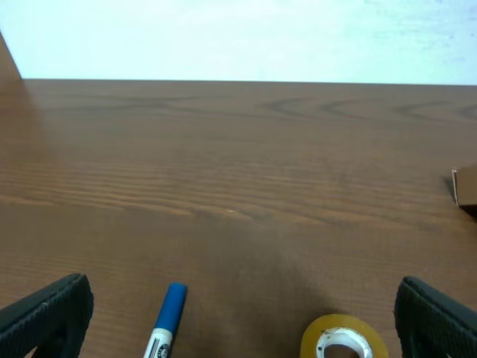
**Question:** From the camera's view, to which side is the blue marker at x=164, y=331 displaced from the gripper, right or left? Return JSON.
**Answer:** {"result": "left"}

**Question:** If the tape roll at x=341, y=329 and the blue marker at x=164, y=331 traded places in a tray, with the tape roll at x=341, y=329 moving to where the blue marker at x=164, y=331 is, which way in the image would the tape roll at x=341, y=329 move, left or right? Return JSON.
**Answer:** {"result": "left"}

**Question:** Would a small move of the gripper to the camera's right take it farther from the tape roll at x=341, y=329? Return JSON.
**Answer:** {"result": "no"}

